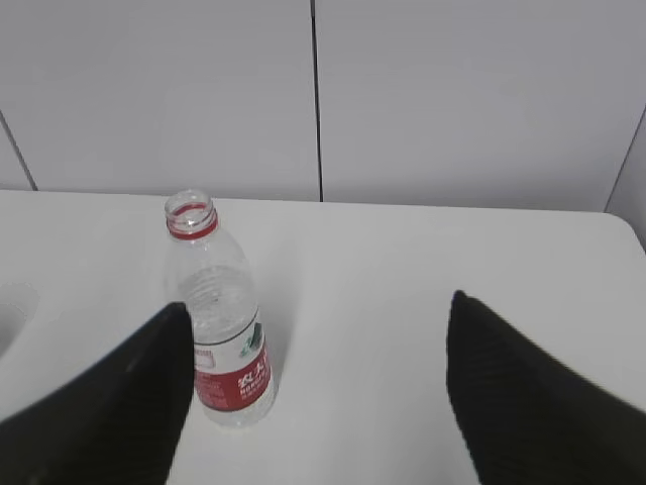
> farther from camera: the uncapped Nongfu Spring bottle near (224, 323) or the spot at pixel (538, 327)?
The spot at pixel (538, 327).
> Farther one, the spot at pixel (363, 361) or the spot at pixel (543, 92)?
The spot at pixel (543, 92).
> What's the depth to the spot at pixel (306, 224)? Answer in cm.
Approximately 62.6 centimetres.
